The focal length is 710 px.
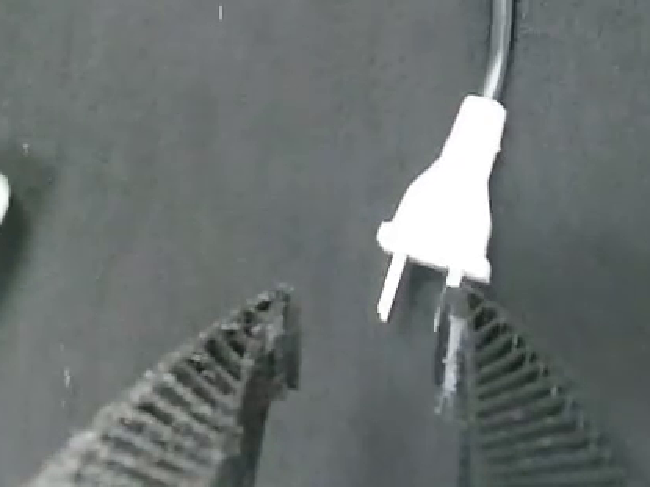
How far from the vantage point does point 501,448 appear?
91 millimetres

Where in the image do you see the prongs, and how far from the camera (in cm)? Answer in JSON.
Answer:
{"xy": [390, 288], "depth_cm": 16.3}

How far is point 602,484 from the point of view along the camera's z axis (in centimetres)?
8.6

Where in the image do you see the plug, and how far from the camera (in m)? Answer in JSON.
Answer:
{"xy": [450, 202], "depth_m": 0.157}

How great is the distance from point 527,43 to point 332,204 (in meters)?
0.057

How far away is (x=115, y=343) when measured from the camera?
0.173 meters

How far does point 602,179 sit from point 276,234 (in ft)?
0.246

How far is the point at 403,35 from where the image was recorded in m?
0.160

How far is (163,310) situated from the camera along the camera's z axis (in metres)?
0.171

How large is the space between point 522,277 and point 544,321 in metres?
0.011

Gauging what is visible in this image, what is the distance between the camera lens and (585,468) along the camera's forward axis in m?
0.089

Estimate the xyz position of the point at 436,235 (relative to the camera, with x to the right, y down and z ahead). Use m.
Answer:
(0.025, -0.002, 0.158)

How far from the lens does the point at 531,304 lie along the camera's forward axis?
0.161 metres

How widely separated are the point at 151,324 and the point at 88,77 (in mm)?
60

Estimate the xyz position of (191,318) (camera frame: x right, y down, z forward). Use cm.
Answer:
(-3.1, 1.8, 17.0)

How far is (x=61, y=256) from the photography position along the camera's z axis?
173mm
